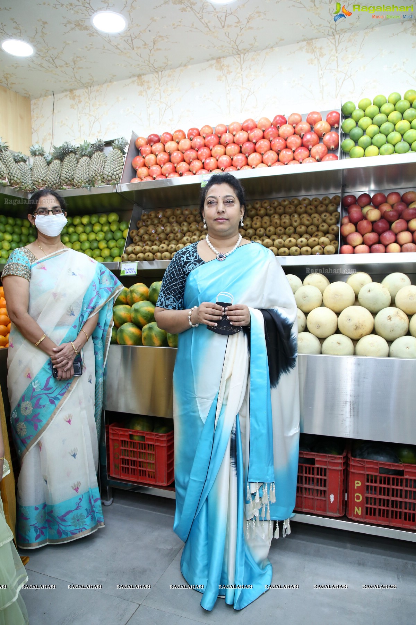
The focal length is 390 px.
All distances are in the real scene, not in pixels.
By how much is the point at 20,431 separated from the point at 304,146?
280 centimetres

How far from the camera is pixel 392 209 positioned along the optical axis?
9.43 ft

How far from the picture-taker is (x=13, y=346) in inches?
86.7

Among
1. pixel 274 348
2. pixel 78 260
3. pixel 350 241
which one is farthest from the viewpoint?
pixel 350 241

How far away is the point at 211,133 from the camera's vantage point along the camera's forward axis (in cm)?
344

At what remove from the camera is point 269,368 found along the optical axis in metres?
1.88

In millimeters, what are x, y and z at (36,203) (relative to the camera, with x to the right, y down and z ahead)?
(-994, -633, 2266)

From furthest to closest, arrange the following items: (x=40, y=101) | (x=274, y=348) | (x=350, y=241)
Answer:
(x=40, y=101) → (x=350, y=241) → (x=274, y=348)

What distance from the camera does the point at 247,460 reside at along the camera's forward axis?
1.83 meters

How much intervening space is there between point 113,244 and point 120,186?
0.54 m

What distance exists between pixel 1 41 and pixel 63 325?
309cm

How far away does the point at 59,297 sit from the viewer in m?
2.18

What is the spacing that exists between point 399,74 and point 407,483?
3.16 metres

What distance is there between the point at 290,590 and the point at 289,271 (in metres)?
2.18

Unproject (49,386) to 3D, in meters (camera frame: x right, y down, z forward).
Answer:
(-0.87, 0.41, 2.13)

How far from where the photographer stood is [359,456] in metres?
2.17

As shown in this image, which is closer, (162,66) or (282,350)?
(282,350)

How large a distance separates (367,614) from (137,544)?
47.5 inches

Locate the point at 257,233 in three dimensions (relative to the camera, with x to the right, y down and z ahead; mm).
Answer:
(379, -607, 3016)

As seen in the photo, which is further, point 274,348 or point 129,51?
point 129,51

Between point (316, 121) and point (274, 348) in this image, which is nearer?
point (274, 348)

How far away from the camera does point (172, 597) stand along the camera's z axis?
1.79 metres

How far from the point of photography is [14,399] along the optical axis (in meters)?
2.19
